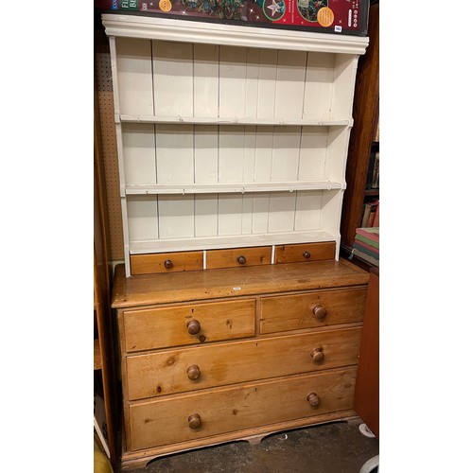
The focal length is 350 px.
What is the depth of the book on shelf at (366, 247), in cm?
175.0
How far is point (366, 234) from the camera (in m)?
1.735
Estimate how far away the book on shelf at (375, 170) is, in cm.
180.9
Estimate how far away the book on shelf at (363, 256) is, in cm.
175.2
